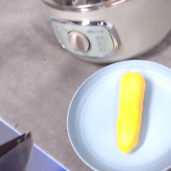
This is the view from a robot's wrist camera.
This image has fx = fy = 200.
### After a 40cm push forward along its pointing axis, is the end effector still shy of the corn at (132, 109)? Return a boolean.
False

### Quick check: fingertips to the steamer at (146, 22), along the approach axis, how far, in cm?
21.9

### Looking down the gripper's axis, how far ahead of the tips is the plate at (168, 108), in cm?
17.7

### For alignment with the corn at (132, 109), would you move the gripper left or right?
right

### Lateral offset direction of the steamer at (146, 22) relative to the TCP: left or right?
right

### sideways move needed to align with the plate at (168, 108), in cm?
right: 10.2

